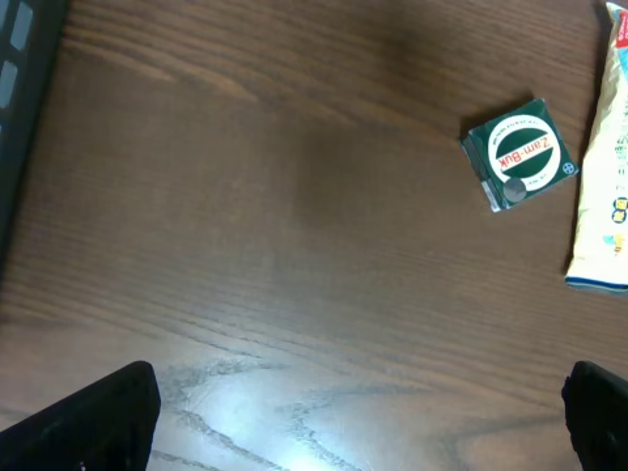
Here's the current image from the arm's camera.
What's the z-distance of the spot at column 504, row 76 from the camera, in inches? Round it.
13 in
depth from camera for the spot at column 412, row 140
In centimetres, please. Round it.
32 cm
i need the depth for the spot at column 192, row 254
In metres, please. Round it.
0.31 m
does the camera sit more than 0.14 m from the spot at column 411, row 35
yes
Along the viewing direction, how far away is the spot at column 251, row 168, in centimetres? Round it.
31 cm
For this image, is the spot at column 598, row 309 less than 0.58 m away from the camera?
yes
